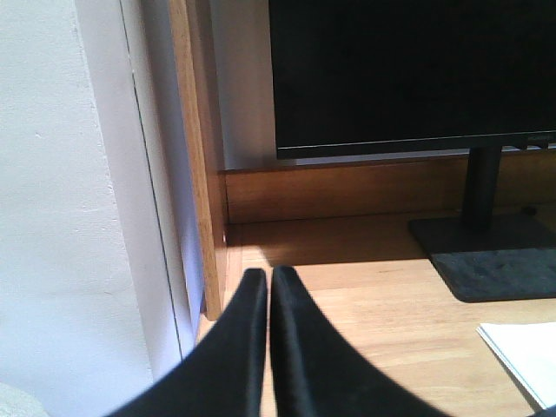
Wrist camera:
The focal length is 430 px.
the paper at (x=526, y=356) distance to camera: 0.37 m
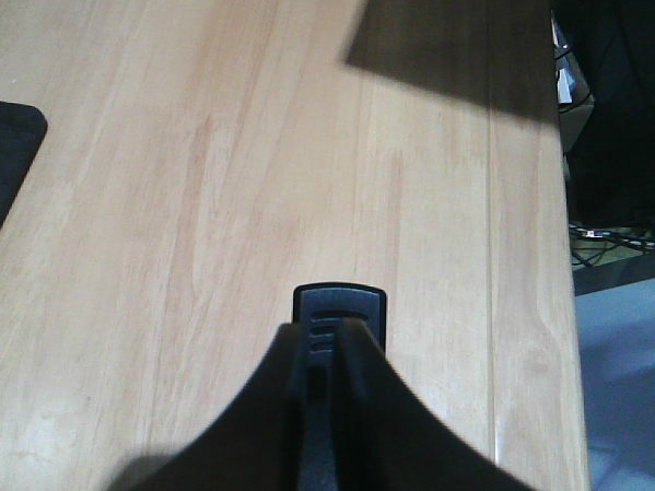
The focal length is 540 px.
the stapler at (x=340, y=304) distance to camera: 0.17 m
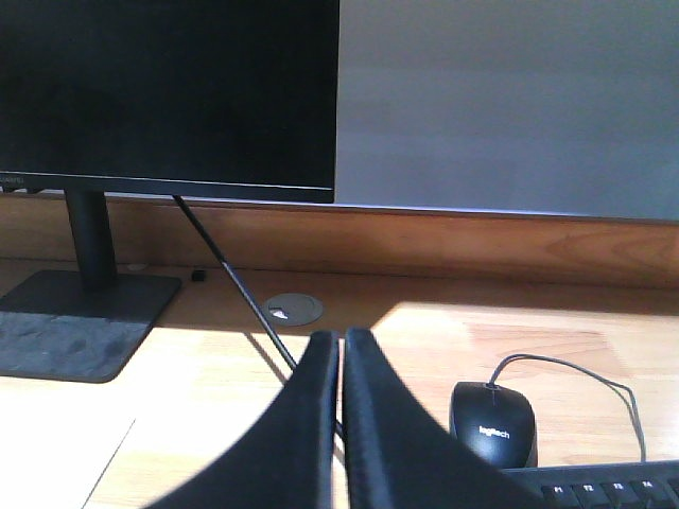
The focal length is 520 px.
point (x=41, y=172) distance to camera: 0.43 m
